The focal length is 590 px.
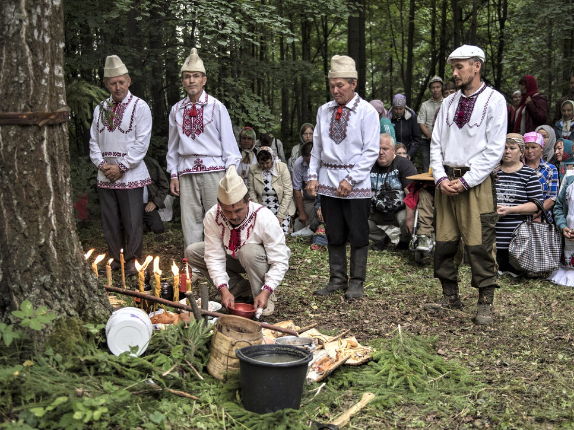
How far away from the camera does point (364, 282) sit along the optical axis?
20.9 feet

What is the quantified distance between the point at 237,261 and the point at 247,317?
1.08 metres

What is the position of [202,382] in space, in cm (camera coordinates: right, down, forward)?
(-49, 98, 352)

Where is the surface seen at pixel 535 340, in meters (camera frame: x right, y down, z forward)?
(2.01, 1.01, 4.74)

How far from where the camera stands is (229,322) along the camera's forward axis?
3698 millimetres

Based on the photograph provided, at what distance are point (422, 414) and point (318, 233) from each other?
530cm

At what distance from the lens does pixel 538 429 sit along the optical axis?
3.27m

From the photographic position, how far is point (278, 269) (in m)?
4.82

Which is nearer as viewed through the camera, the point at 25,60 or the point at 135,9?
the point at 25,60

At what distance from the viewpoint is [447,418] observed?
3.42 meters

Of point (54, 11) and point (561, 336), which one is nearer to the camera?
point (54, 11)

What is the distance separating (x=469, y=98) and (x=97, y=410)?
3.84m

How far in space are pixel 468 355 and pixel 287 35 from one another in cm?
812

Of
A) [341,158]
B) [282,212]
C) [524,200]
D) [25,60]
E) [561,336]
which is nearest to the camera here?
[25,60]

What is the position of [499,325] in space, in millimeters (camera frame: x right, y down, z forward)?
(1852, 962, 5120)

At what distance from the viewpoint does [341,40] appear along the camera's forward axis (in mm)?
21355

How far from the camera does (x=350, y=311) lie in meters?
5.49

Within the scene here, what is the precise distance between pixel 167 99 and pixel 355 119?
5908 mm

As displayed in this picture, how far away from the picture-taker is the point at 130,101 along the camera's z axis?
21.5 ft

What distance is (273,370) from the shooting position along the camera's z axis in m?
3.11

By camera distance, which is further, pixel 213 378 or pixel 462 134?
pixel 462 134

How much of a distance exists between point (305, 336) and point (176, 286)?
1040mm

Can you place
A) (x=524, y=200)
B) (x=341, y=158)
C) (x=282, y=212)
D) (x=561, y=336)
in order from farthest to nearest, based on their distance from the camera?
(x=282, y=212)
(x=524, y=200)
(x=341, y=158)
(x=561, y=336)
